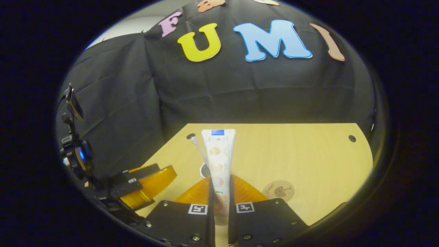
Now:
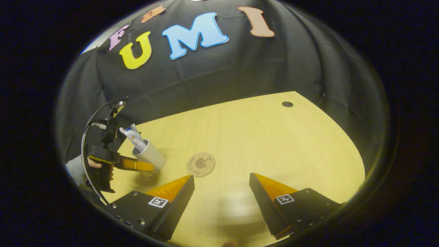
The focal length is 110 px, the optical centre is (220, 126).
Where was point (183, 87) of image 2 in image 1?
[257, 95]
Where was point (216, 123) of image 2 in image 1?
[294, 146]
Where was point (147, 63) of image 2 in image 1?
[215, 59]
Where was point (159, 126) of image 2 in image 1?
hidden
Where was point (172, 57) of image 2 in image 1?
[248, 58]
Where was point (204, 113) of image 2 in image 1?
[277, 130]
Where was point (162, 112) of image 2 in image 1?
[224, 117]
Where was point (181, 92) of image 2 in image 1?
[254, 100]
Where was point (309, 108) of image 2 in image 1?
[362, 143]
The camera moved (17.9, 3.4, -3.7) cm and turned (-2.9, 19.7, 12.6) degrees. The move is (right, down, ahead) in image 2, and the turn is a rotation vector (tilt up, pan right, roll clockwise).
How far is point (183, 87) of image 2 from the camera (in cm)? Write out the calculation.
In image 1: (257, 95)
Lens distortion: too large to triangulate
Estimated depth ≈ 59.1 cm
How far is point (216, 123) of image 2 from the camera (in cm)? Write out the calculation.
In image 1: (294, 146)
Lens distortion: too large to triangulate
Estimated depth ≈ 46.6 cm
